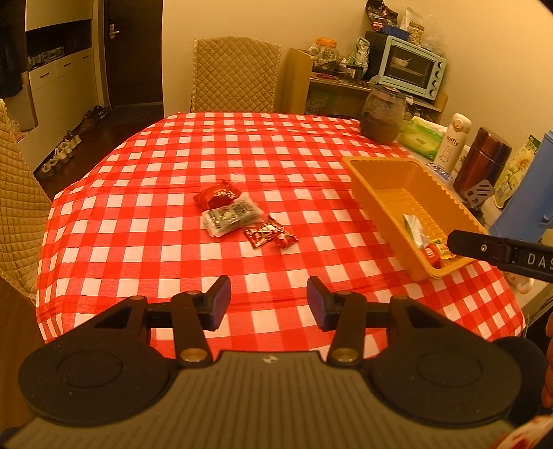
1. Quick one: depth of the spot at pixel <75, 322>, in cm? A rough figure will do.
23 cm
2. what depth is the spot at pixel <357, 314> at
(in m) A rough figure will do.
0.08 m
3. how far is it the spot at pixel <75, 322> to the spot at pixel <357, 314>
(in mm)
314 mm
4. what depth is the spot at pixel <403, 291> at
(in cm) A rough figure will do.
32 cm
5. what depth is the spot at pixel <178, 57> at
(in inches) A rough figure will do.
46 in
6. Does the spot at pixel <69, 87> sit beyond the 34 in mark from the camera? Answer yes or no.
yes
